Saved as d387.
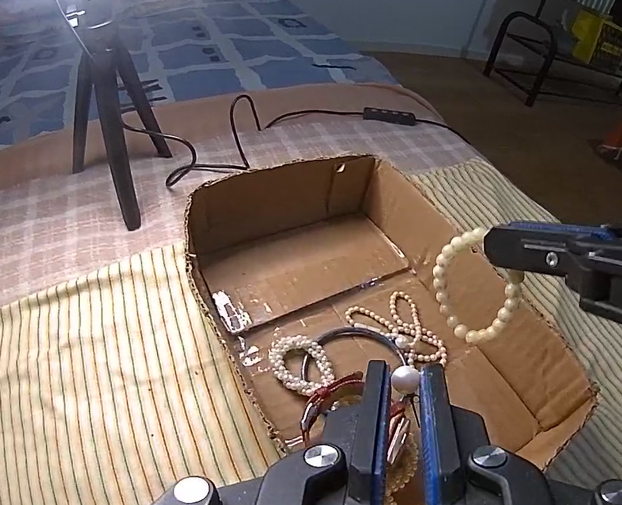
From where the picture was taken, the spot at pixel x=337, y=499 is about 2.7 in away.
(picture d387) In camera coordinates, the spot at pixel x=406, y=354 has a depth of 10.7 in.
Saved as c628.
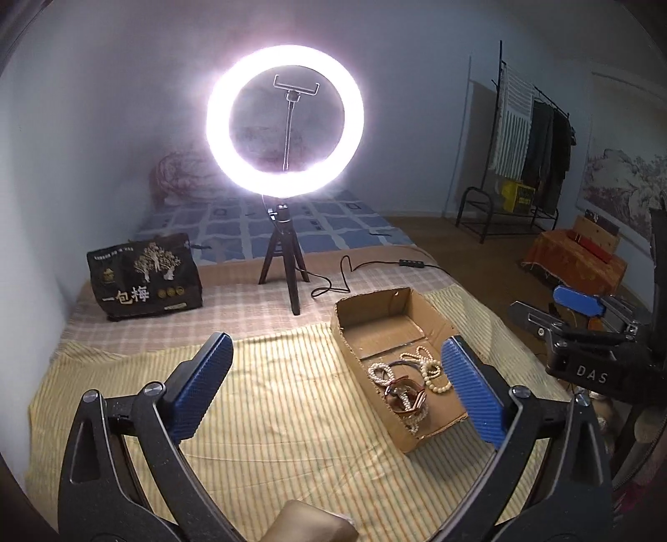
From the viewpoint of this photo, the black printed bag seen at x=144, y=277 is 15.3 in away.
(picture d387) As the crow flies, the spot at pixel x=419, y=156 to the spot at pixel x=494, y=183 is 3.7 in.
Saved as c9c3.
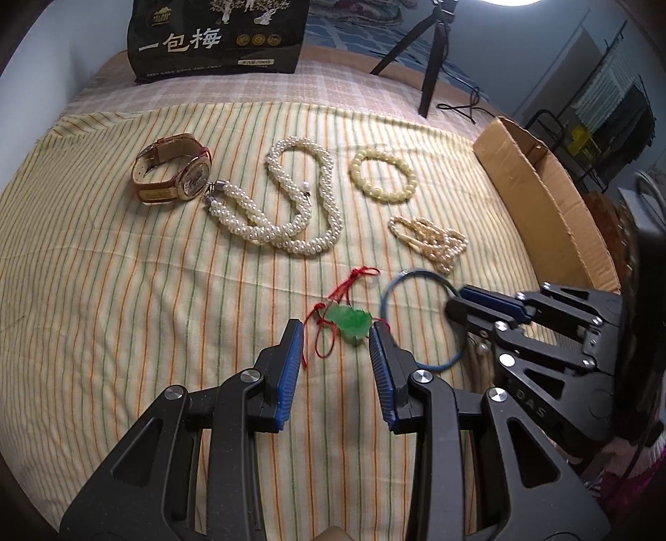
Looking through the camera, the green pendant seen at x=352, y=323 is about 5.5 in away.
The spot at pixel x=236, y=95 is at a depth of 8.5 in.
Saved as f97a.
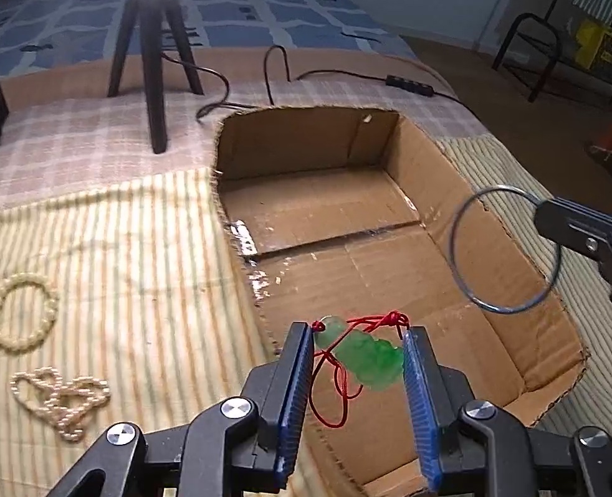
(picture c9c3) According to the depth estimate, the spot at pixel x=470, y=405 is 2.6 in from the camera.
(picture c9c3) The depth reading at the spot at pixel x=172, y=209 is 5.6 in.
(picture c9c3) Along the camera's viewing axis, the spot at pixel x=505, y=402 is 2.3 in out.
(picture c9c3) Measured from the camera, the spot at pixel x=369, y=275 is 6.3 in away.
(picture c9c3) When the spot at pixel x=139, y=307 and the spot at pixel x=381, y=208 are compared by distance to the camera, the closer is the spot at pixel x=139, y=307.
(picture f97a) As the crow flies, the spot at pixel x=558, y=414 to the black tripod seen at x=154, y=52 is 17.4 in.
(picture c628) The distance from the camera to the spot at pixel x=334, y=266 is 25.3 in.
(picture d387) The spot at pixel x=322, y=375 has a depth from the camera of 10.1 in.
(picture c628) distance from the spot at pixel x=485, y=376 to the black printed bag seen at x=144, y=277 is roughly 20.4 in
